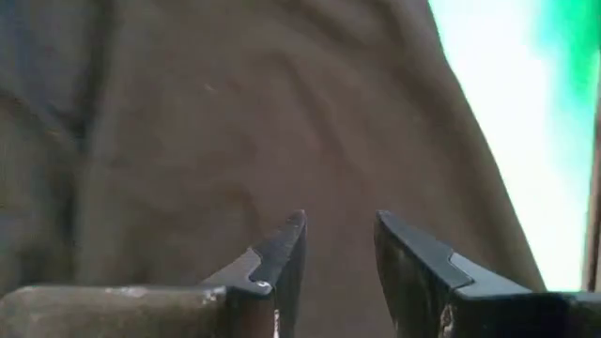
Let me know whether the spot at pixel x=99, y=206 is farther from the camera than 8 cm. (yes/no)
yes
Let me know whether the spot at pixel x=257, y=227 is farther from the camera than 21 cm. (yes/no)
no
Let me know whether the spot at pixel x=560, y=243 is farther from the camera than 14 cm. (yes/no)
yes
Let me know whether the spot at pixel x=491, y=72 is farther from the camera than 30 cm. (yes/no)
no
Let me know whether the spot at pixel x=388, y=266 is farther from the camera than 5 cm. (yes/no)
yes
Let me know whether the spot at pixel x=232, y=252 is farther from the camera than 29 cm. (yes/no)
no
